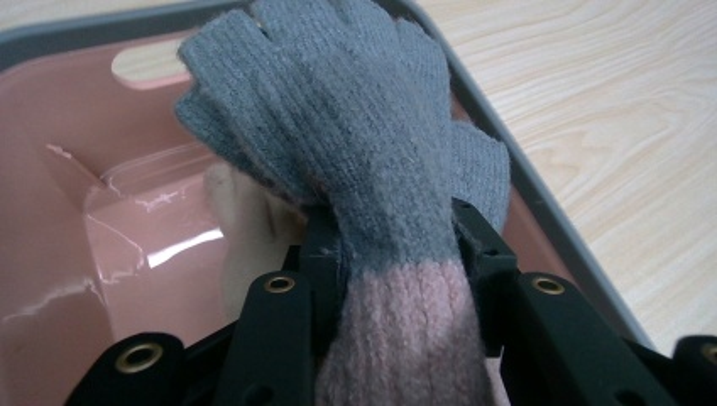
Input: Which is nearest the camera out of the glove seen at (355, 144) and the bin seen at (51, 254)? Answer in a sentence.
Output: Of the glove seen at (355, 144) and the bin seen at (51, 254), the one in front from the camera's view is the glove.
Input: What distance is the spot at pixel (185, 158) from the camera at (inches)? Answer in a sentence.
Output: The spot at pixel (185, 158) is at a depth of 8 in.
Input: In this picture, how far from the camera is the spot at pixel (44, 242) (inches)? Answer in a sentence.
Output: The distance from the camera to the spot at pixel (44, 242) is 6 in.
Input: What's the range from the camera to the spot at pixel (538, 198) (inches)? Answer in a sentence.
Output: The camera sees the spot at pixel (538, 198) at a depth of 6 in.
